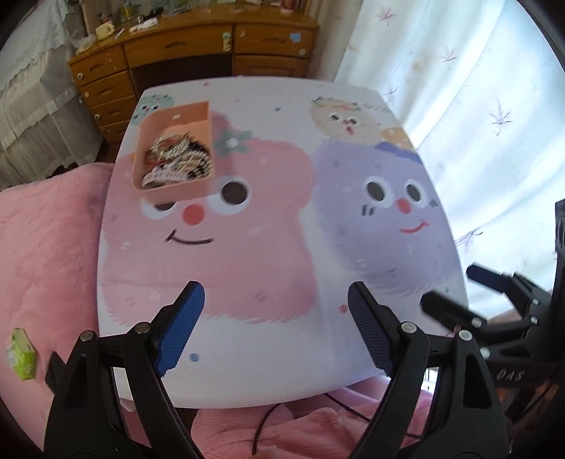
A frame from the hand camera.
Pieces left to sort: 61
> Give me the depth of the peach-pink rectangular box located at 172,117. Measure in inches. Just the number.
14.1
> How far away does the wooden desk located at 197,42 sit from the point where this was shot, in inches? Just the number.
26.0
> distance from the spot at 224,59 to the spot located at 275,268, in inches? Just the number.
38.2
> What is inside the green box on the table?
The box is pink, not green; it holds a pile of small dark and light items.
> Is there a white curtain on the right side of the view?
Yes, there is.
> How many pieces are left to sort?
61 pieces
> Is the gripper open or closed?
The gripper is open, with its two fingers spread apart.
